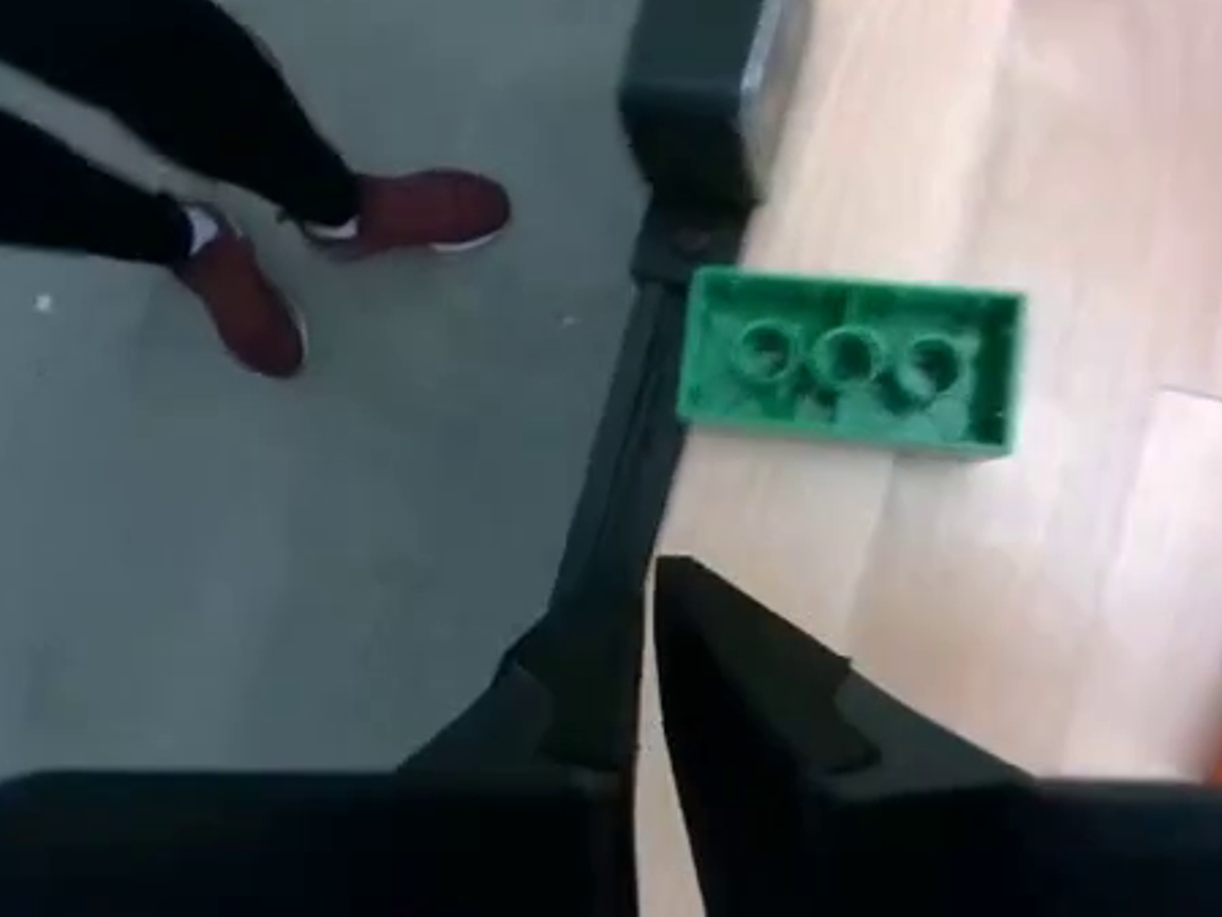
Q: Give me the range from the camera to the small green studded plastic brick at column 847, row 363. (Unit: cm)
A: 17.7 cm
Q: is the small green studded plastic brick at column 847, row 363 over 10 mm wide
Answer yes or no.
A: yes
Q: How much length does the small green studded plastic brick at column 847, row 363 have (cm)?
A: 6.3 cm
